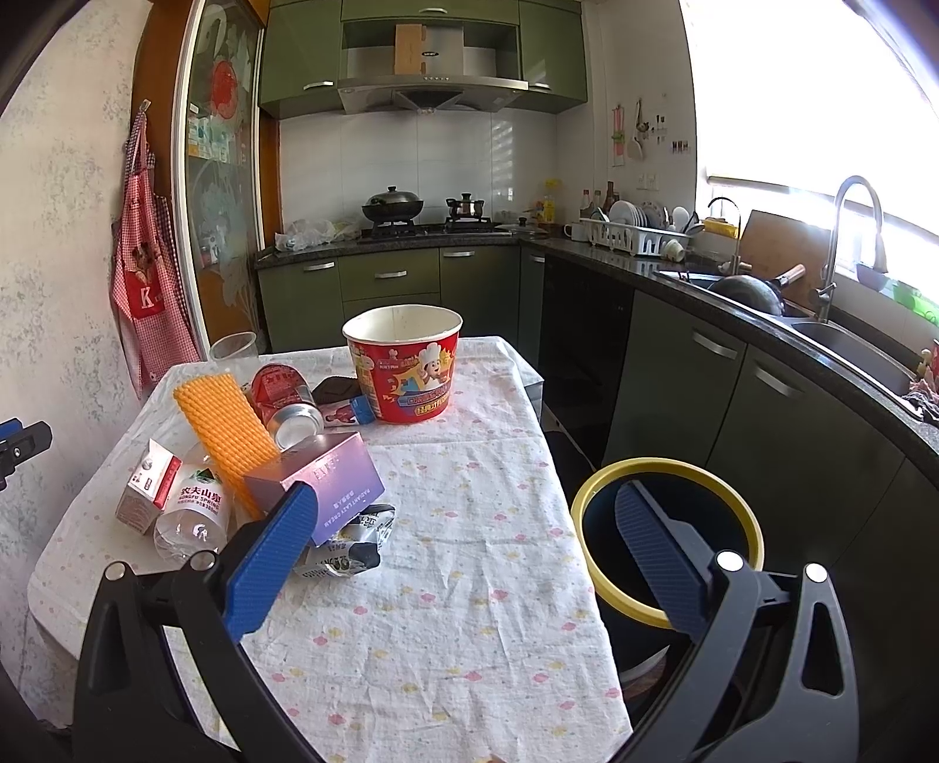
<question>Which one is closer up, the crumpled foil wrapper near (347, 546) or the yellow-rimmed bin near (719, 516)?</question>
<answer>The nearer one is the crumpled foil wrapper.</answer>
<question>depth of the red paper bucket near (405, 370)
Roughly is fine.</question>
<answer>I'd say 365 millimeters.</answer>
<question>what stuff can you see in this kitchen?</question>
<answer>there's a table with a paper bucket, a can, a plastic bottle, small boxes and wrappers, plus a bin, a sink, a stove with pots, a dish rack and a hanging apron.</answer>
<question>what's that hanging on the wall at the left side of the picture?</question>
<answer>it's a checked apron hanging from a hook.</answer>
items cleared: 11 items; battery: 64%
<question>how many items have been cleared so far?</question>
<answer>11 items have been cleared so far.</answer>
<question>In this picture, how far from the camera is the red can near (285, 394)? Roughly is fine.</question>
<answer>The depth is 347 millimeters.</answer>
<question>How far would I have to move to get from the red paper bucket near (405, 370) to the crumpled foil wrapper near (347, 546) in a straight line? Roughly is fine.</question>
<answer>Around 197 millimeters, point to point.</answer>
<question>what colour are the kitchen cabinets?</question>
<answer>the cabinets are dark green.</answer>
